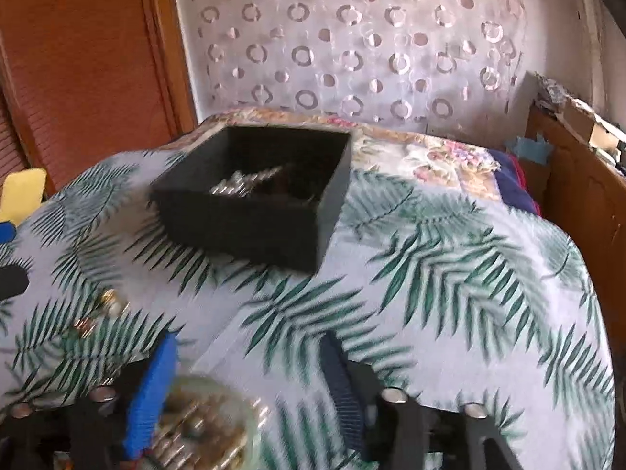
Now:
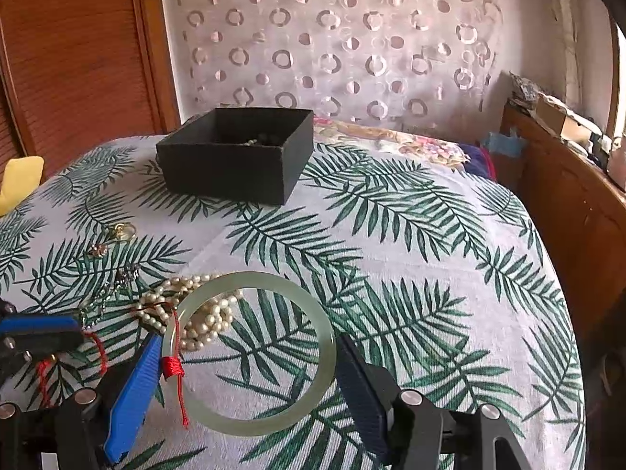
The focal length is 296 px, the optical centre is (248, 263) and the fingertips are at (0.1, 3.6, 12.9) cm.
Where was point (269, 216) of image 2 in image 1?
[297, 291]
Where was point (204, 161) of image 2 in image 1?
[217, 216]
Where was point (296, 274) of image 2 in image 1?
[331, 391]
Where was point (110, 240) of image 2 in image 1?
[98, 310]
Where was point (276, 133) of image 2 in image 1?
[305, 162]
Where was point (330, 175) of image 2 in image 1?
[373, 222]
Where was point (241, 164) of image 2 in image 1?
[264, 223]
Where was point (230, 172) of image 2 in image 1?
[247, 230]
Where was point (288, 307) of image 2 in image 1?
[317, 443]
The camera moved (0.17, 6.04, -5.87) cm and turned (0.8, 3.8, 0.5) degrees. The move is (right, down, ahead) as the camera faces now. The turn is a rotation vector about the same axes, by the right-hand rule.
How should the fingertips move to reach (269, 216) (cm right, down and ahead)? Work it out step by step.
Same point in image 1: (297, 291)
Lens distortion: small
Corrected for the turn = (297, 291) rotated by (-0.8, -3.8, -0.5) degrees = (277, 295)
Parallax in y = 295 - 216 = 79 px
Pixels from centre = 295 - 263 = 32 px
Depth = (focal length × move down - pixels from centre × move ahead) / parallax = (296 × 6.04 - 32 × (-5.87)) / 79 = (1787.84 - (-187.84)) / 79 = 1975.68 / 79 = 25.0 cm
Right of the camera = (x - centre x) × depth / focal length = (269 - 248) × 25.0 / 296 = 1.8 cm
Down from the camera = (y - centre y) × depth / focal length = (216 - 263) × 25.0 / 296 = -4.0 cm
Offset = (right, down, depth) - fingertips = (1.8, -4.0, 25.0) - (0.1, 3.6, 12.9) = (1.7, -7.6, 12.1) cm
If I closed now, would that point be between the fingertips? no
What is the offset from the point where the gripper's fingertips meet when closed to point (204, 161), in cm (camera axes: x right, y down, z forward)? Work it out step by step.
Same point in image 1: (217, 216)
Lens distortion: too large to triangulate
Estimated depth ≈ 24.9 cm
Right of the camera ≈ -3.8 cm
Down from the camera ≈ -9.0 cm
Offset = (right, down, depth) - fingertips = (-3.8, -9.0, 24.9) - (0.1, 3.6, 12.9) = (-3.9, -12.6, 12.0) cm
If I closed now, would that point be between the fingertips? no
